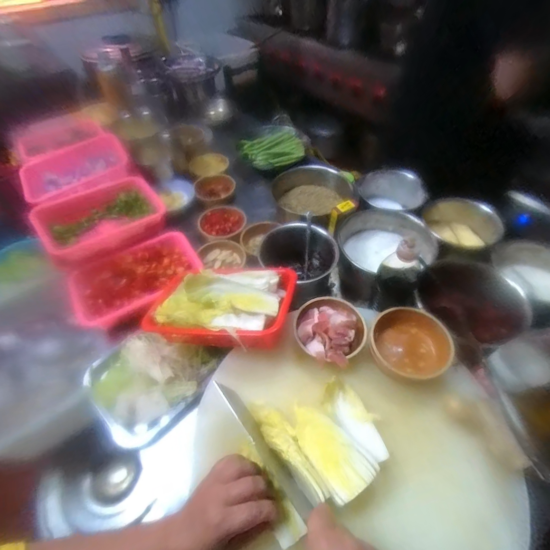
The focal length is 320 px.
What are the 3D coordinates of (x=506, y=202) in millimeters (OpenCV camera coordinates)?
(966, -303, 1344)

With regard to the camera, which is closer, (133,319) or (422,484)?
(422,484)

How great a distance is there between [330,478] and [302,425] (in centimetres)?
6.8

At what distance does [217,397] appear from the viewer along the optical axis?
479 mm

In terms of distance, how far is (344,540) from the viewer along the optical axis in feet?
0.952

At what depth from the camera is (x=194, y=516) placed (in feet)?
1.137

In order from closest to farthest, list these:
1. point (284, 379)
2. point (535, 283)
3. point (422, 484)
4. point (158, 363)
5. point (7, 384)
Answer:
point (422, 484), point (284, 379), point (158, 363), point (535, 283), point (7, 384)

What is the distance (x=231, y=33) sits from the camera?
209.9 centimetres

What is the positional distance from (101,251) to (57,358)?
0.594m

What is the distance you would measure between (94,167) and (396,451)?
2.970 feet

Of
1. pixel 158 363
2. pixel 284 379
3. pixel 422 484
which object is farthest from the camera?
pixel 158 363

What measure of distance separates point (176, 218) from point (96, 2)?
2.021m

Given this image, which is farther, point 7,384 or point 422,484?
point 7,384

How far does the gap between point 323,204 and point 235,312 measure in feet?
1.461

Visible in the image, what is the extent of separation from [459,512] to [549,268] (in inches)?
18.96

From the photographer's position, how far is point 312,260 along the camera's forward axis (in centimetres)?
69.7

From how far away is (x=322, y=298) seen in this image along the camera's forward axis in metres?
0.553

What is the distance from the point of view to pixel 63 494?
0.849 metres

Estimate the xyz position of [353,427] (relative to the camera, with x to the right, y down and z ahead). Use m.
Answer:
(0.107, 0.207, 0.437)

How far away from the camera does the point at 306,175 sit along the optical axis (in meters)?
0.828

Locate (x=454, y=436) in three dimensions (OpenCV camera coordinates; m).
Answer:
(0.239, 0.216, 0.429)

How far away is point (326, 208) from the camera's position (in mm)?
828
